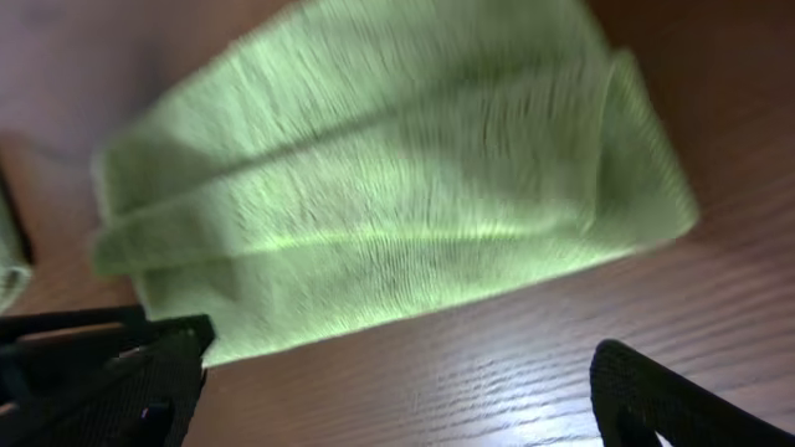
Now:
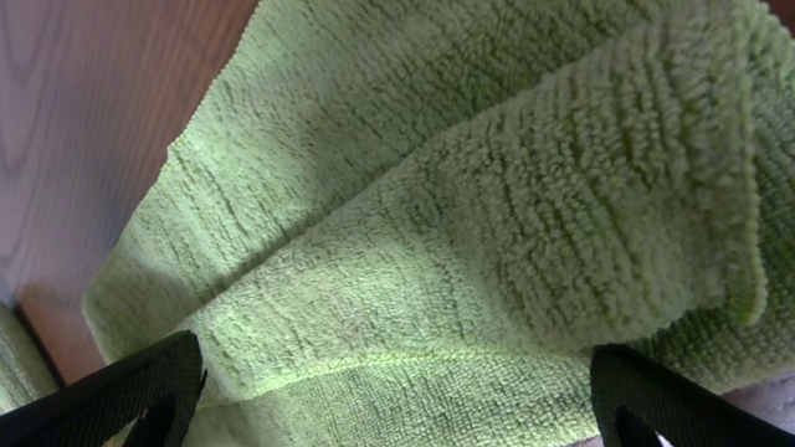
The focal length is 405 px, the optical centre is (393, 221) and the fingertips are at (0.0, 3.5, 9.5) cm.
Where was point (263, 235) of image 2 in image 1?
[297, 133]
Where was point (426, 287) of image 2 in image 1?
[414, 186]
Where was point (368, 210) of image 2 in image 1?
[393, 129]
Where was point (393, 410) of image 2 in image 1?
[359, 273]
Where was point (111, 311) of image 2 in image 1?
[123, 167]
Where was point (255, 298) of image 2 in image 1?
[284, 175]
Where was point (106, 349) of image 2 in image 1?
[108, 198]
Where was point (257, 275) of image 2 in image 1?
[293, 159]
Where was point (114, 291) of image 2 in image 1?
[136, 151]
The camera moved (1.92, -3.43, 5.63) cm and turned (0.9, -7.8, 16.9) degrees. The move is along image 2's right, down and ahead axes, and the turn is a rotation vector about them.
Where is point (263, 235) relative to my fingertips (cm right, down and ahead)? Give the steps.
In image 1: (297, 133)
Lens distortion: small
Corrected for the turn = (297, 133) rotated by (-0.9, 7.8, -16.9) degrees = (333, 165)
Shift in x = 333 - 263 = 70 px
Pixels from centre = 333 - 393 = -60 px
Depth = (focal length * move right - pixels from centre * move ahead) / shift = (405 * 1.92 - (-60) * 5.63) / 70 = (777.6 - (-337.8)) / 70 = 1115.4 / 70 = 15.9 cm
Right of the camera = (x - centre x) * depth / focal length = (263 - 393) * 15.9 / 405 = -5.1 cm
Down from the camera = (y - centre y) * depth / focal length = (235 - 221) * 15.9 / 405 = 0.5 cm
From the fingertips = (right, down, depth) - fingertips = (-5.1, 0.5, 15.9) - (0.0, 3.5, 9.5) = (-5.1, -3.0, 6.4) cm
Would closing now pinch that exact spot? no
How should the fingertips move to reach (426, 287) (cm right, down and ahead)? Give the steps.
In image 1: (414, 186)
Lens distortion: small
Corrected for the turn = (414, 186) rotated by (-0.9, 7.8, -16.9) degrees = (459, 179)
Shift in y = 179 - 287 = -108 px
Pixels from centre = 179 - 221 = -42 px
Depth = (focal length * move down - pixels from centre * move ahead) / shift = (405 * (-3.43) - (-42) * 5.63) / (-108) = (-1389.15 - (-236.46)) / (-108) = -1152.69 / (-108) = 10.7 cm
Right of the camera = (x - centre x) * depth / focal length = (426 - 393) * 10.7 / 405 = 0.9 cm
Down from the camera = (y - centre y) * depth / focal length = (287 - 221) * 10.7 / 405 = 1.7 cm
From the fingertips = (right, down, depth) - fingertips = (0.9, 1.7, 10.7) - (0.0, 3.5, 9.5) = (0.9, -1.8, 1.2) cm
Would closing now pinch that exact spot? no
